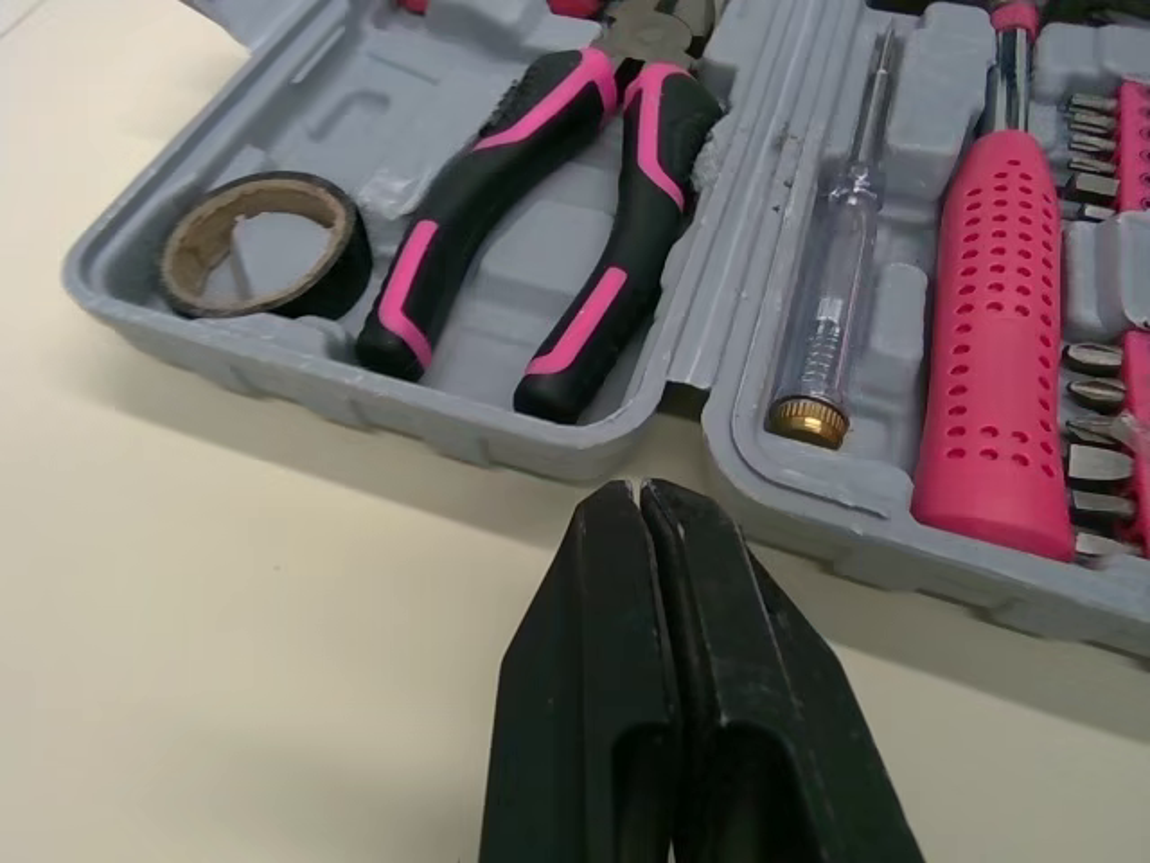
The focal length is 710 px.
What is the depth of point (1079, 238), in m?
0.143
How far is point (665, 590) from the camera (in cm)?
7.1
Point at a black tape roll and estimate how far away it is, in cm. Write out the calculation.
Pixel: (329, 288)
Edge pixels: (166, 244), (369, 244)
Apparent size = 369 - 166 = 203 px
Real size ≈ 4.2 cm
Depth = focal length * real size / apparent size = 710 * 4.2 / 203 = 14.7 cm
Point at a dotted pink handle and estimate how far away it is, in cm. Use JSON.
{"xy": [989, 484], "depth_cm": 11.0}
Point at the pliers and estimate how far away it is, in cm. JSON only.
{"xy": [636, 71], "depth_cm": 17.1}
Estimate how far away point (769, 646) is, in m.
0.063
